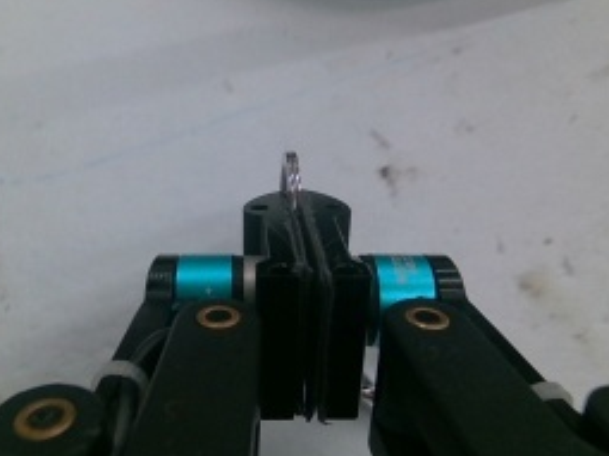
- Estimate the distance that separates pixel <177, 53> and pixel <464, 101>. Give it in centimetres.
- 10.2 cm
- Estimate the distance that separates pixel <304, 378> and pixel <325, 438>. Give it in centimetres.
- 3.4 cm
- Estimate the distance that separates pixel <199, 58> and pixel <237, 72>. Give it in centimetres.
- 1.4 cm
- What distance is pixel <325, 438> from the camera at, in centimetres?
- 11.5 cm
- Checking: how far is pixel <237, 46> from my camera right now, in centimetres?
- 17.9 cm
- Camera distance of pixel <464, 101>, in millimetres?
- 192 mm
